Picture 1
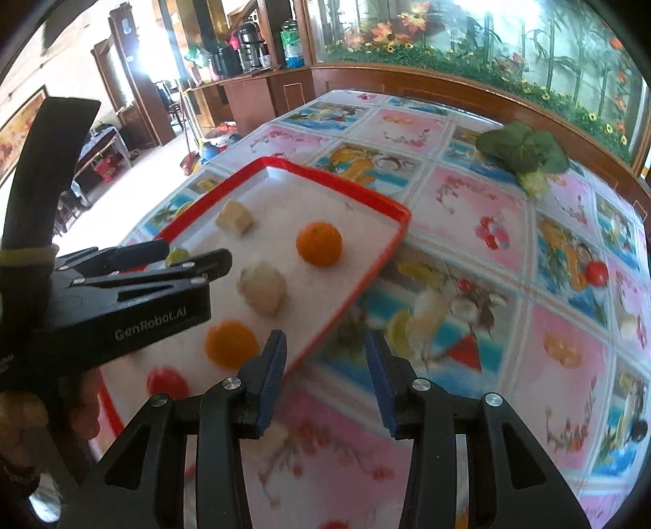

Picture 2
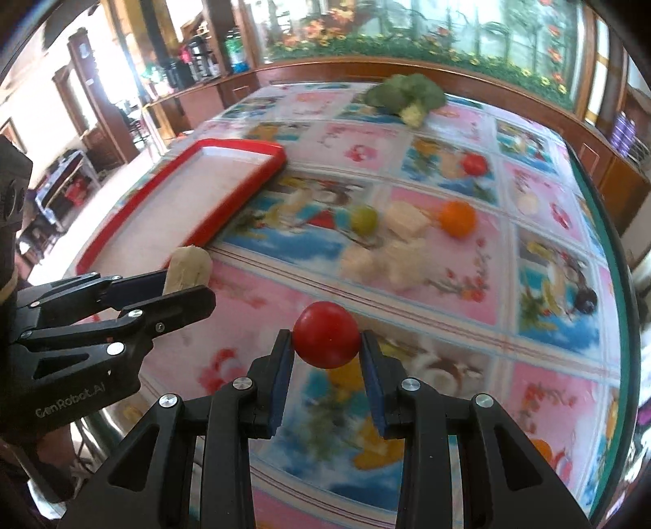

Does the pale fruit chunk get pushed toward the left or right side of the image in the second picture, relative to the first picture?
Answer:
right
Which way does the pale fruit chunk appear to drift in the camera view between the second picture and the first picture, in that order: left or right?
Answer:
left
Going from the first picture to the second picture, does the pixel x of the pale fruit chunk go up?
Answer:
yes
